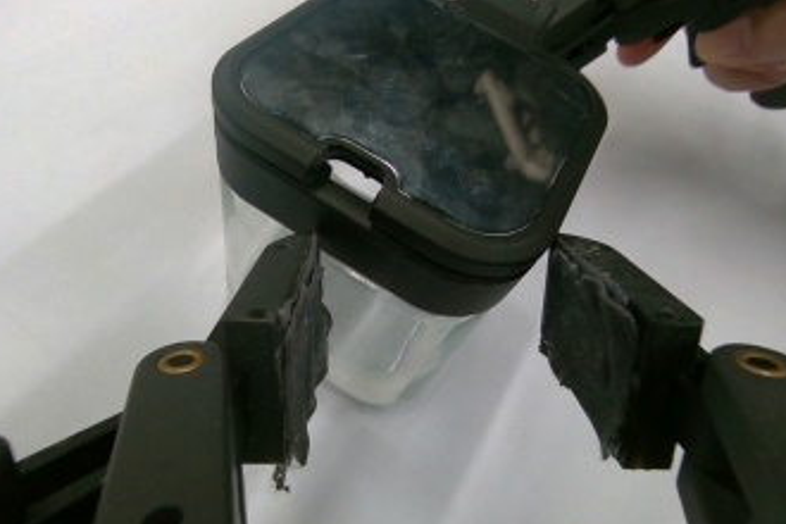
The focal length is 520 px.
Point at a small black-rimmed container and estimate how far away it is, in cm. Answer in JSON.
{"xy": [377, 89], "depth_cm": 11.4}
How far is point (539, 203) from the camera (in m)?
0.100
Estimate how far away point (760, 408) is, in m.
0.059
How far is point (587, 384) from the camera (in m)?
0.087
